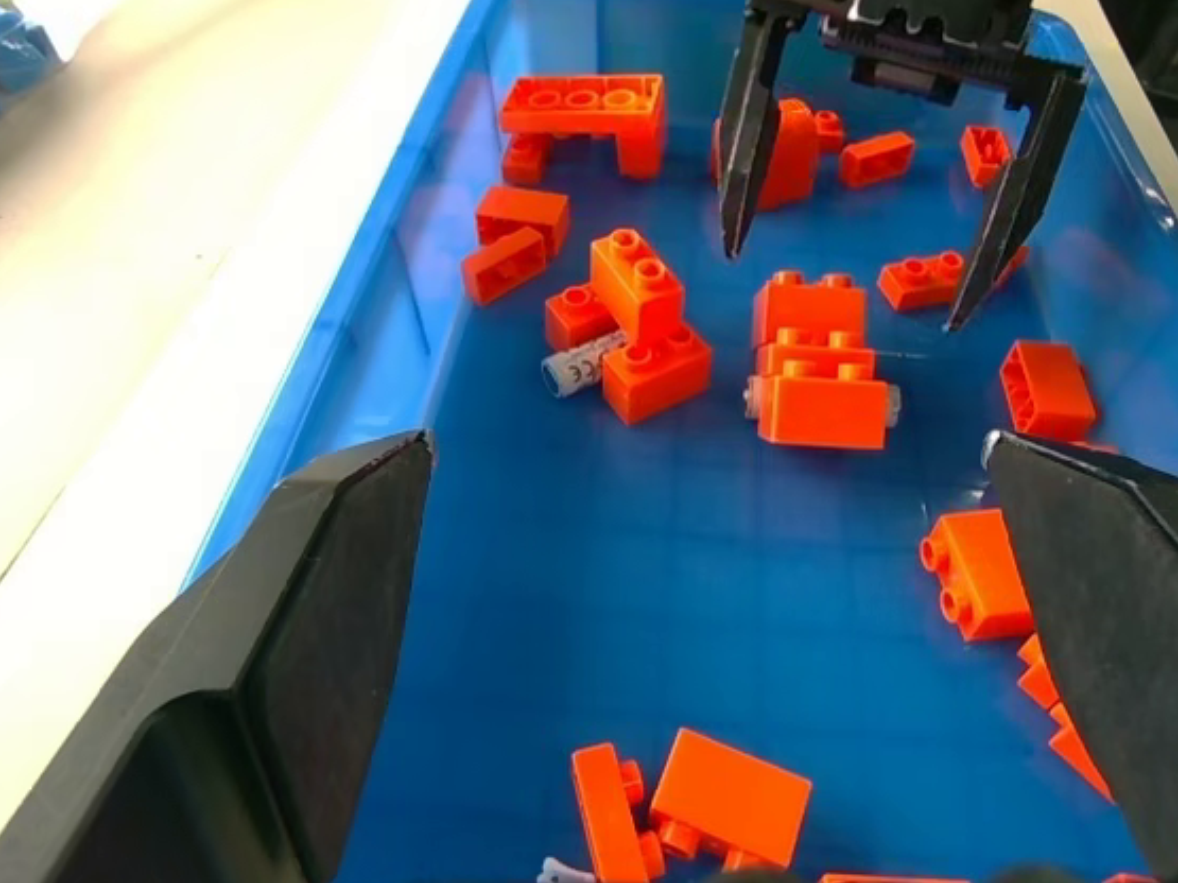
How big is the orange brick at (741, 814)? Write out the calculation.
True span ≈ 2.9 cm
Edge pixels: (658, 782), (797, 836)
Span in pixels = √((797 − 658)² + (836 − 782)²) = 149 px
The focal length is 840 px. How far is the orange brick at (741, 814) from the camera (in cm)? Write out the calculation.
Distance = focal length × true span / span in pixels = 840 × 2.9 / 149 = 16.3 cm
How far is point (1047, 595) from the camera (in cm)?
9.0
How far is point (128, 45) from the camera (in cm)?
40.1
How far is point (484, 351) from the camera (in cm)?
26.6
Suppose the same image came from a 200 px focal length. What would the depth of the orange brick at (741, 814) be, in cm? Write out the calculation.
Distance = focal length × true span / span in pixels = 200 × 2.9 / 149 = 3.9 cm
